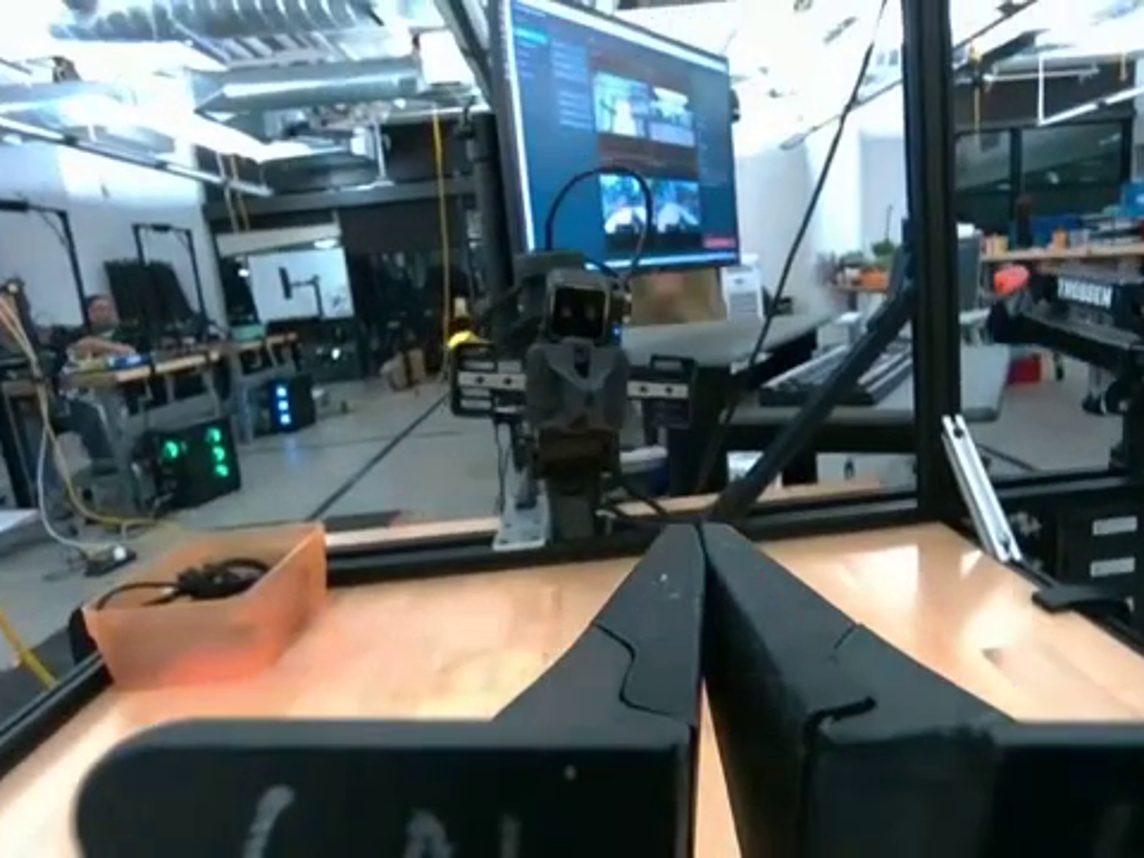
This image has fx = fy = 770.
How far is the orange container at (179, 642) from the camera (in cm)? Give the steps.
Actual size ≈ 18.5 cm
Opposite edges: (84, 620), (326, 595)
Apparent size = sqrt((326 - 84)^2 + (620 - 595)^2) = 243 px
Distance = focal length * actual size / apparent size = 770 * 18.5 / 243 = 58.6 cm
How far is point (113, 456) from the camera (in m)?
4.270
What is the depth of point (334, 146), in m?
5.672
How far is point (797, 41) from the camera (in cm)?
480.5
